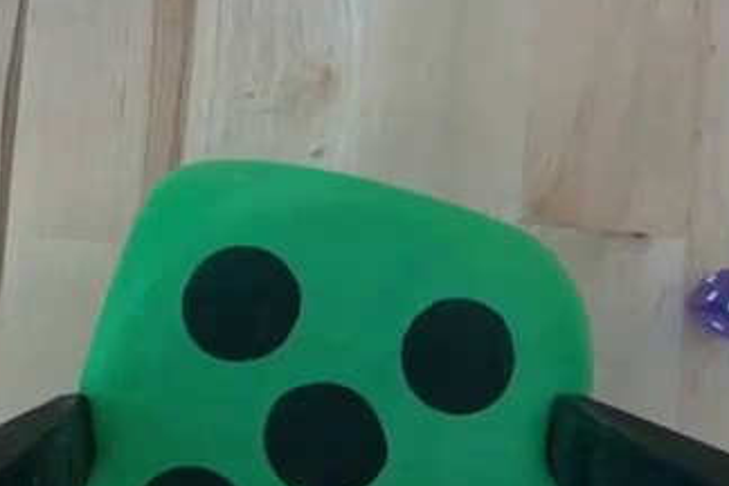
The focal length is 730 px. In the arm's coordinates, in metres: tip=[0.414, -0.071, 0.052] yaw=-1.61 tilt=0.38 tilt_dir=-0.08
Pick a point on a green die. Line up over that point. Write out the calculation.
Green die: pixel (338, 345)
Going straight down, the gripper lands at: (325, 421)
Offset right in the picture ~ 0.002 m
Offset up in the picture ~ 0.012 m
Picture right, in the arm's axes = (cos(yaw), sin(yaw)) = (cos(-1.61), sin(-1.61)) = (-0.039, -0.999)
Picture up, in the arm's axes = (-sin(yaw), cos(yaw)) = (0.999, -0.039)
Move = offset right * picture right + offset up * picture up = 0.002 * (-0.039, -0.999) + 0.012 * (0.999, -0.039) = (0.012, -0.002) m
Goal = tip + move = (0.414, -0.071) + (0.012, -0.002) = (0.426, -0.073) m
Length of the move = sqrt(0.012**2 + (-0.002)**2) = 0.012 m
Lined up before the move (within 0.02 m)? 0.012 < 0.02, so yes
